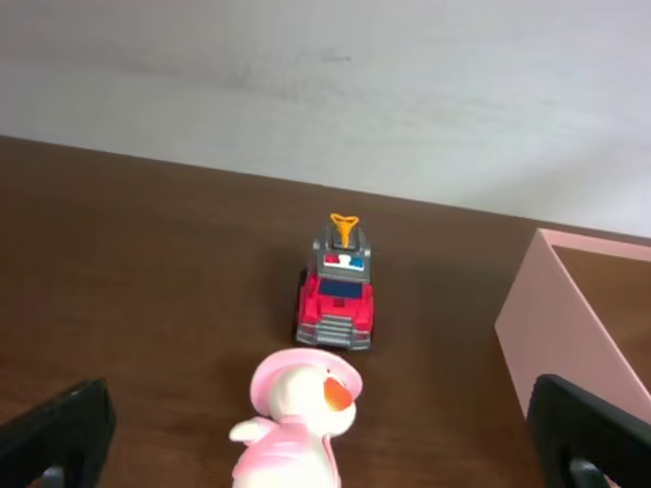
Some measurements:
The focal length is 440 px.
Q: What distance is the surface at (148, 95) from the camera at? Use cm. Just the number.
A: 57.9
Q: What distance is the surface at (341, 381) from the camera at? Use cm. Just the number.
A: 25.0
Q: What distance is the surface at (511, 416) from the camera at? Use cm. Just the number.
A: 30.7
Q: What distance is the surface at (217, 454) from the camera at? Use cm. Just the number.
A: 25.4
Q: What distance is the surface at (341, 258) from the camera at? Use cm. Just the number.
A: 32.5
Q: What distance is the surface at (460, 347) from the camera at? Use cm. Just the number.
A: 36.4
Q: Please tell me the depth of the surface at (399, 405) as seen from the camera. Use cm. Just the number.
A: 30.3
